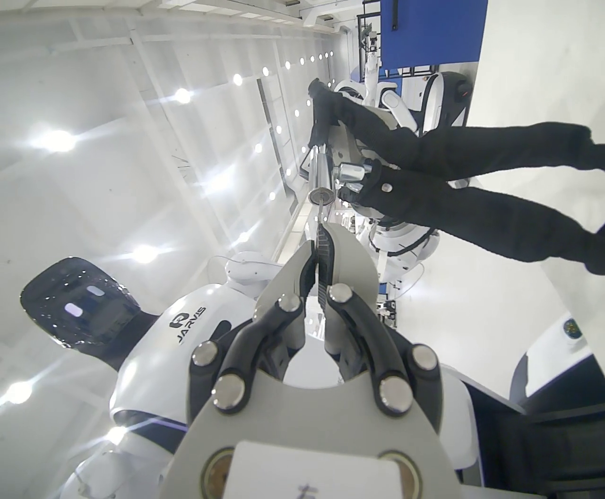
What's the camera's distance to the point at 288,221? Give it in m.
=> 5.919 m
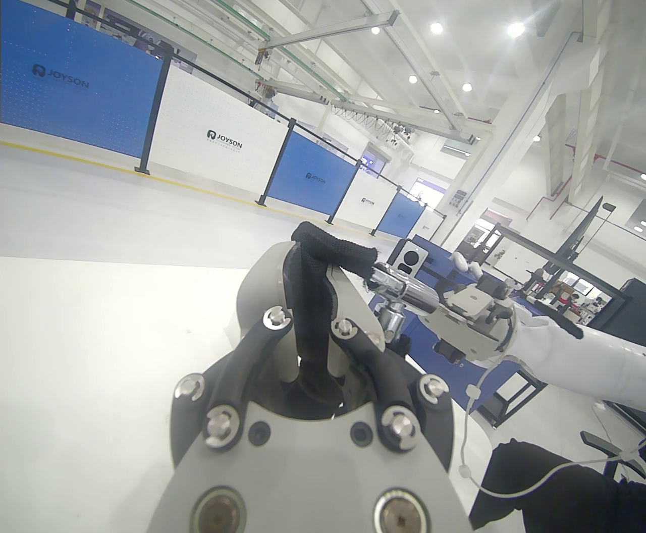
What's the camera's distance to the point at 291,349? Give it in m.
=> 0.093 m
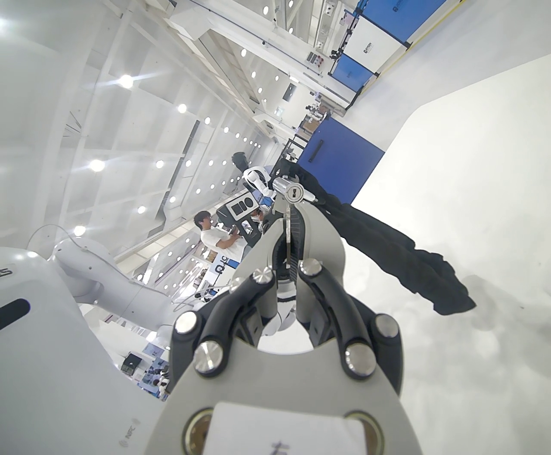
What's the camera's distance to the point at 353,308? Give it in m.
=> 0.071 m
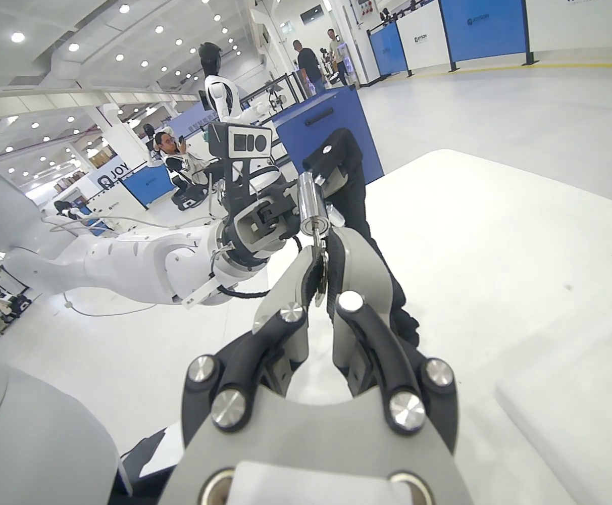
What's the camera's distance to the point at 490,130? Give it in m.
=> 1.833 m
